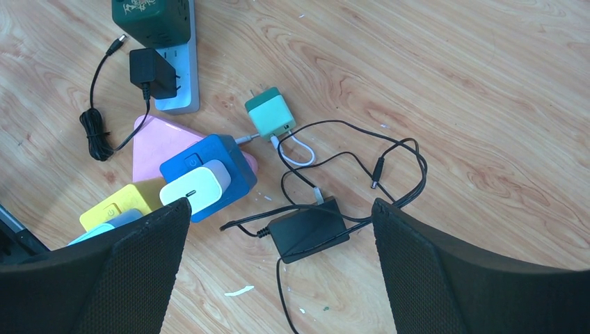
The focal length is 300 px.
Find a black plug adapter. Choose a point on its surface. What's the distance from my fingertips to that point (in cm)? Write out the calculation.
Where the fingertips would meet: at (280, 204), depth: about 14.9 cm
Black plug adapter: at (152, 71), depth: about 28.8 cm
Ahead = object depth - fingertip depth = 28.8 - 14.9 = 13.9 cm
Right of the fingertips: about -12.9 cm
Down from the fingertips: about -11.0 cm
Distance = sqrt(ahead^2 + right^2 + down^2) = sqrt(13.9^2 + (-12.9)^2 + (-11.0)^2) = 21.9 cm
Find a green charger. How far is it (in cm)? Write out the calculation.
Location: (269, 113)
Opposite edges: (253, 123), (287, 105)
Size in the image = sqrt((287 - 253)^2 + (123 - 105)^2) = 38 px
True size: about 4.0 cm
Distance = focal length * true size / size in the image = 300 * 4.0 / 38 = 31.6 cm
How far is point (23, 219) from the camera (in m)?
0.372
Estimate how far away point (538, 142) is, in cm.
30.8
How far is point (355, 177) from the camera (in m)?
0.327
